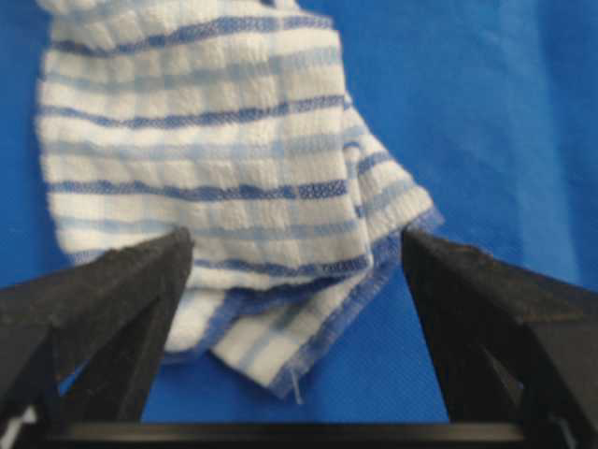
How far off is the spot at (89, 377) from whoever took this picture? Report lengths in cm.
12.9 cm
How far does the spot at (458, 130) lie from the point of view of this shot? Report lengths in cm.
21.5 cm
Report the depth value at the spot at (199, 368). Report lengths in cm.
19.7 cm
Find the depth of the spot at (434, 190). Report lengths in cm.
20.7 cm
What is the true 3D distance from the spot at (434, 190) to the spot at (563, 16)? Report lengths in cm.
9.2 cm
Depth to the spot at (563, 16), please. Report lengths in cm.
23.0 cm
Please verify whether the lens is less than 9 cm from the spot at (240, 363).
no
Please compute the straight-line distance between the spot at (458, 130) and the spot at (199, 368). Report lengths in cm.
12.3 cm
